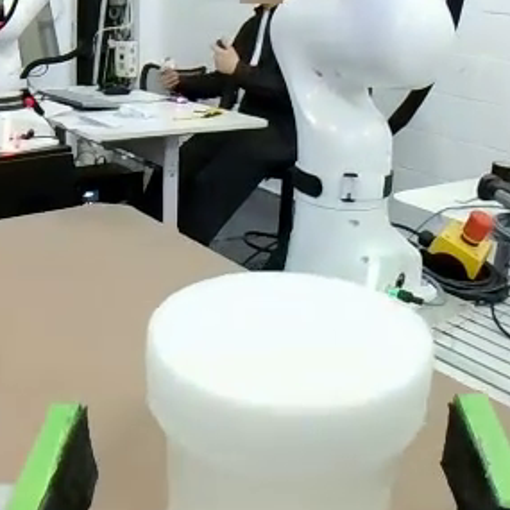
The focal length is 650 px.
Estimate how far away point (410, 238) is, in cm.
105.0
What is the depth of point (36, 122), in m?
1.657
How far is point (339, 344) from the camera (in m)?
0.107
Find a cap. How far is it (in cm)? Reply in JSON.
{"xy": [290, 362], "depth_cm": 10.0}
